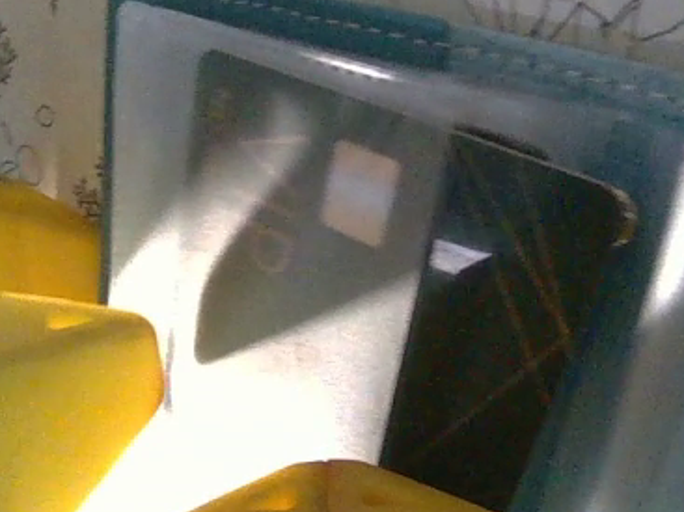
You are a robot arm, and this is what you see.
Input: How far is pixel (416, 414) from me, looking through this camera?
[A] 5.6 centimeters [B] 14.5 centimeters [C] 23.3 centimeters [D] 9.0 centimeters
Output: [D]
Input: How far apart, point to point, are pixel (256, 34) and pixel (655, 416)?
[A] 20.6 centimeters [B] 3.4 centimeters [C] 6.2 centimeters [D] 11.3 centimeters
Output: [C]
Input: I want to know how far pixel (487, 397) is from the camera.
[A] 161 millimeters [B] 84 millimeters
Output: [B]
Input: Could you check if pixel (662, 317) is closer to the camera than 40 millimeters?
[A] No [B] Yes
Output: [A]
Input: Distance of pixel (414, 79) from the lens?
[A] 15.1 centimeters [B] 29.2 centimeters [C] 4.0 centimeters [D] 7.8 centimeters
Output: [D]
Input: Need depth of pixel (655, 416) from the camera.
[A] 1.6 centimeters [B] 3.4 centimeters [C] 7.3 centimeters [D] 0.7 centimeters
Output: [C]
